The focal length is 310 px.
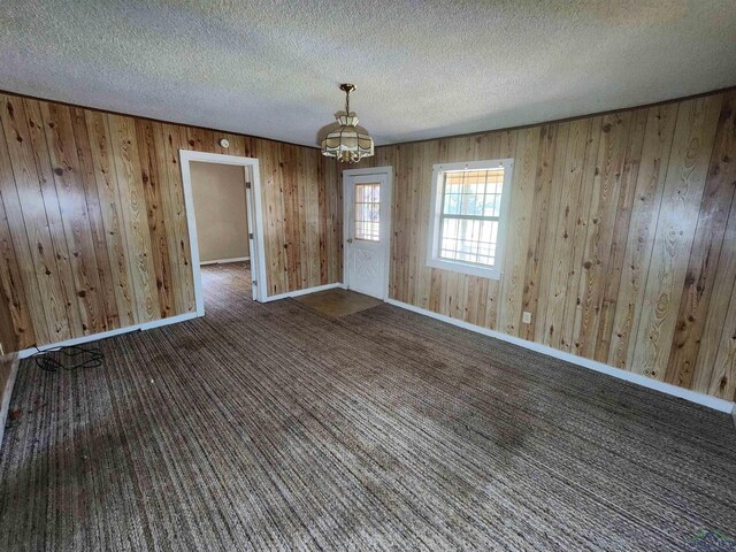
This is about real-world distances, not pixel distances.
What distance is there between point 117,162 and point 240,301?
7.53ft

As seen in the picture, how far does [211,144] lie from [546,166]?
3.81m

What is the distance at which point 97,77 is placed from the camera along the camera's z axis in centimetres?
220

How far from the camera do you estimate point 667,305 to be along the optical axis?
2574mm

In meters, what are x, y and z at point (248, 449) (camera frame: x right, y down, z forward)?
(-0.75, 1.09, 1.97)

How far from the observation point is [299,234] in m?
4.98

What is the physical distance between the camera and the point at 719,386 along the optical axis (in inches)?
95.9

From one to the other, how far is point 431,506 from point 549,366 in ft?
6.80

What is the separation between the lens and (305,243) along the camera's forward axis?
5074 mm

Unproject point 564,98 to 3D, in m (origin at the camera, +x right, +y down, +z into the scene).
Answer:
(1.50, -1.36, 2.39)

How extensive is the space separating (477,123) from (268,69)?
6.90ft

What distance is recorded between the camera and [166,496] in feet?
5.38

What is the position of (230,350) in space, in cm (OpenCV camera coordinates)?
(-143, 77, 325)

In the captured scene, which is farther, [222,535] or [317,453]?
[317,453]

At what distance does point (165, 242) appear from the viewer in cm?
367

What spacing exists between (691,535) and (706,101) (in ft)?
9.13

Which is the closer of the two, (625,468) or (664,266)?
(625,468)

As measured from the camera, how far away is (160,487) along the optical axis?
1691 millimetres

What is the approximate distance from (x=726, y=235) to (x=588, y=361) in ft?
4.74

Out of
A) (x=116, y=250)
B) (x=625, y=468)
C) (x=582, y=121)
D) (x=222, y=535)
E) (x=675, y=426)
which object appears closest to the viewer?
(x=222, y=535)

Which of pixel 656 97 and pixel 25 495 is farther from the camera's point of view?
pixel 656 97

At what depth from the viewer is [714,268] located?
2359mm

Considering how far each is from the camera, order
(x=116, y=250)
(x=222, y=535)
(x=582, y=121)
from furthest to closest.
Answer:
(x=116, y=250) > (x=582, y=121) > (x=222, y=535)
